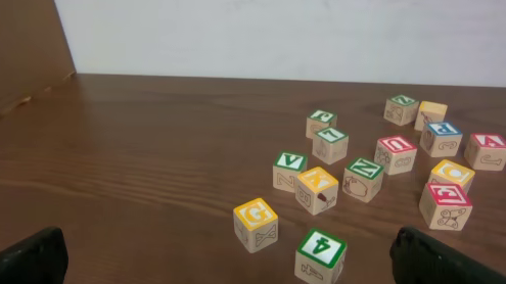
From the tips of the fingers, how far forward along the approach axis is the wooden block located at (320, 256)?

11.1 centimetres forward.

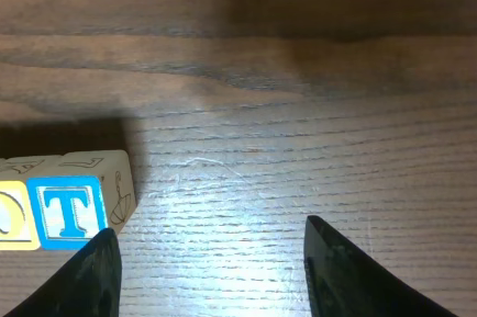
From the tips of the fingers, how far forward along the approach axis is the wooden block located at (80, 190)?

3.6 centimetres forward.

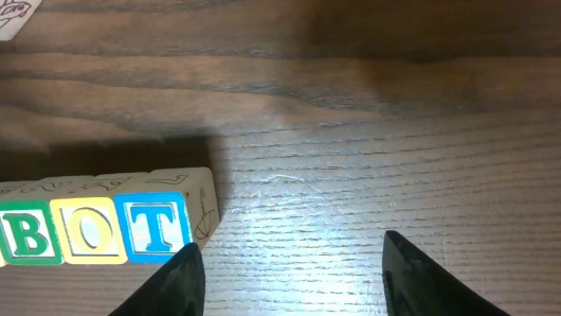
From the tips of the fingers, how far forward along the approach axis is the wooden block located at (166, 207)?

3.6 centimetres forward.

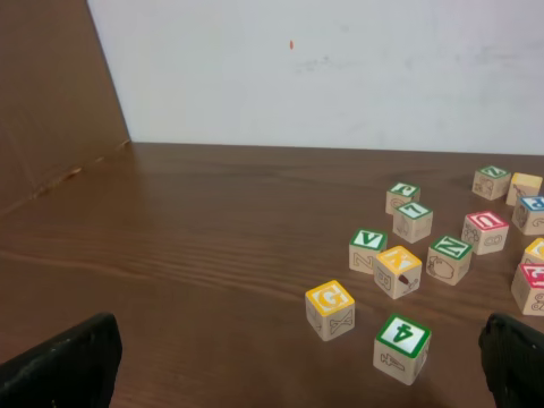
From the tips of the fingers, how far forward along the approach axis is the cube located at (329, 299)?

15.7 centimetres forward.

